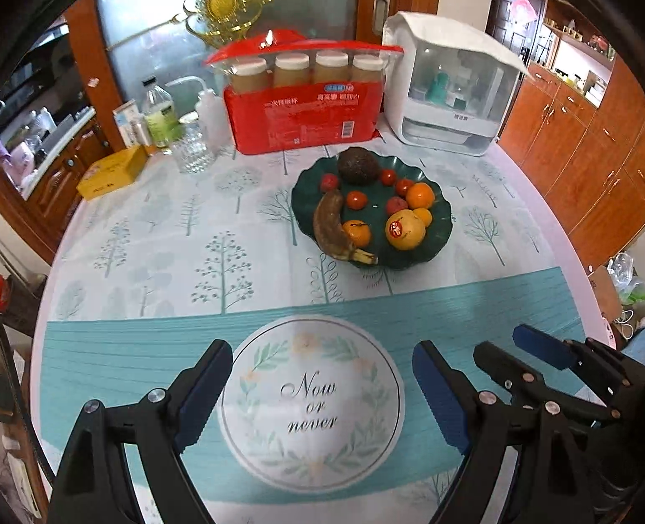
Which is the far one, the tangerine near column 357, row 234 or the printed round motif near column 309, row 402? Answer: The tangerine.
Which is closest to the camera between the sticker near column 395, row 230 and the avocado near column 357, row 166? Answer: The sticker.
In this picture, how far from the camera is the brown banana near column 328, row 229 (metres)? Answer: 0.295 metres.
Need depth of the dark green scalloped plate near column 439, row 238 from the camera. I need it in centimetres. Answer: 33.2 centimetres.
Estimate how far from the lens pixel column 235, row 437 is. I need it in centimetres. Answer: 21.6 centimetres.
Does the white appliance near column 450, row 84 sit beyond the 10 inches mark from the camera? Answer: Yep.
